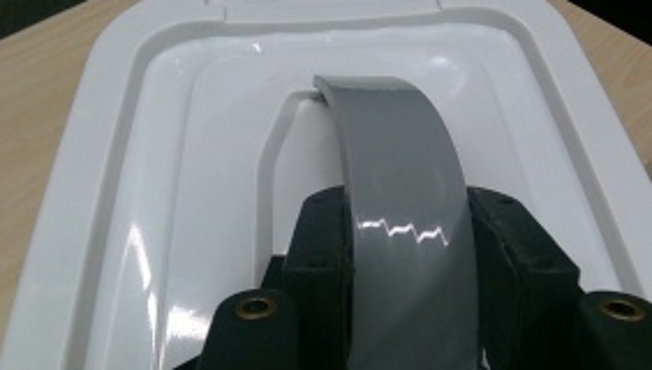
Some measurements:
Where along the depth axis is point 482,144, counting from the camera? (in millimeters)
178 mm
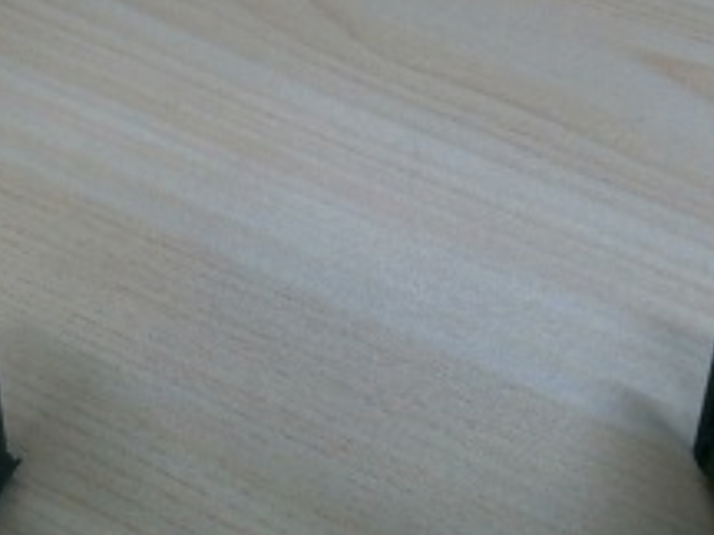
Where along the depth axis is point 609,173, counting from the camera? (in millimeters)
123 mm
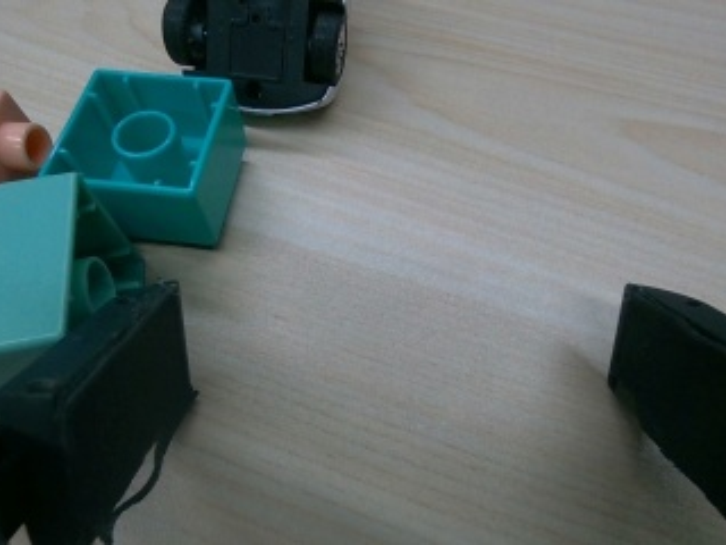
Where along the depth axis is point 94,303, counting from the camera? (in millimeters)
78 mm
